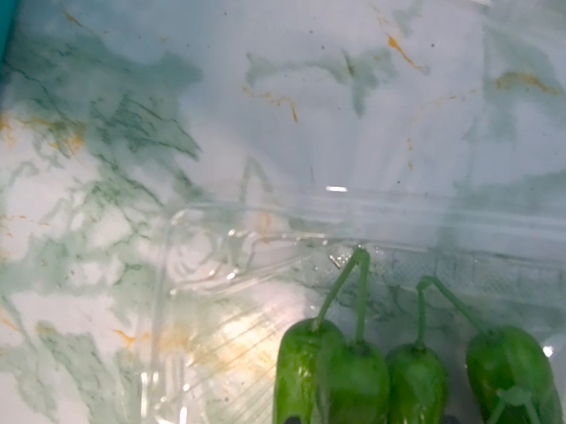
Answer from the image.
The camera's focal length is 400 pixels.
In this image, the depth of the point at column 234, row 334 is roughly 15.3 cm.
Relative to the camera, the point at column 250, row 271 sits at a depth of 14.9 cm.
As the crow flies, the point at column 476, row 403 to the point at column 250, row 271 is 8.5 cm.
Looking through the camera, the point at column 349, row 7 is about 13.3 cm away.
distance from the point at column 368, row 256 to the point at column 428, row 340 is roughly 3.3 cm
The camera is separated from the point at column 476, row 403 by 11.3 cm.
The camera sees the point at column 428, row 340 at a depth of 12.8 cm.
